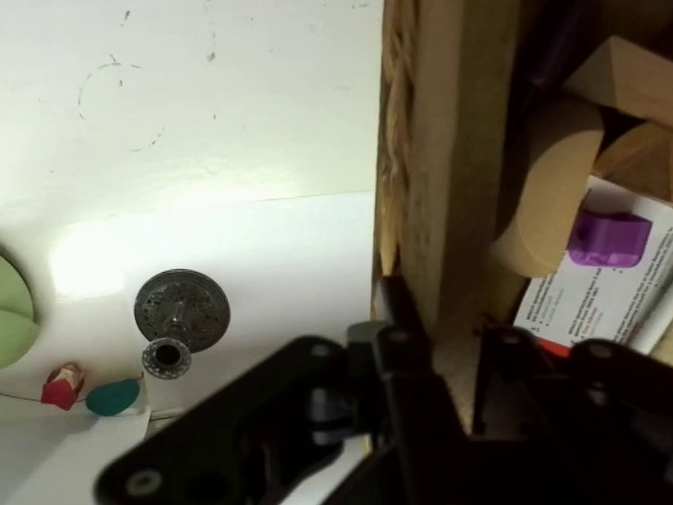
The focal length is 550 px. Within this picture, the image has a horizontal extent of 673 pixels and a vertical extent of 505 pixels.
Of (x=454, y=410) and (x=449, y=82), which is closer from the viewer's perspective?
(x=454, y=410)

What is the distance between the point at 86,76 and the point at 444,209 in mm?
433

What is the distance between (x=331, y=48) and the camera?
47.6 cm

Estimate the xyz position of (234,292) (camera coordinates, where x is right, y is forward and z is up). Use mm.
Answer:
(-103, 547, -41)

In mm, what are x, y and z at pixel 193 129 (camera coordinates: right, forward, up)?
(-128, 485, 110)

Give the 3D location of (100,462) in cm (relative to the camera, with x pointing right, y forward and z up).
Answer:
(-22.5, 51.4, -20.0)

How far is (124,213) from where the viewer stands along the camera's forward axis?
505 millimetres

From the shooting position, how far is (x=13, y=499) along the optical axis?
1.566 feet

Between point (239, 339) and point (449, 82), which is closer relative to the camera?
point (449, 82)

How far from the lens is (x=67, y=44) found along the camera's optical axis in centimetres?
44.8

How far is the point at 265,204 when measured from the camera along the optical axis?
1.701ft

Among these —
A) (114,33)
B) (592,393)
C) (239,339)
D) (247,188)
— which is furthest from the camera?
(239,339)

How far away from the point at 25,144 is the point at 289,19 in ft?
0.83

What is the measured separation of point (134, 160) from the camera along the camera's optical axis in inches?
19.23

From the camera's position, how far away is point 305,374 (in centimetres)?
11.1

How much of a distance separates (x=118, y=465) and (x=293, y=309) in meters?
0.48

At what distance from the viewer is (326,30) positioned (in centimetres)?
46.9

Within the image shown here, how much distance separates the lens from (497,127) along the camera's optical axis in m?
0.12

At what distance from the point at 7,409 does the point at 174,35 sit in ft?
1.37

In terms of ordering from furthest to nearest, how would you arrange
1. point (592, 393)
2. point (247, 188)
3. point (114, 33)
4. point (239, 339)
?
point (239, 339), point (247, 188), point (114, 33), point (592, 393)

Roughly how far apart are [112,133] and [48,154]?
60mm

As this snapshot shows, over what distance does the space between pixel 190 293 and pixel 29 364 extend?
0.605 ft
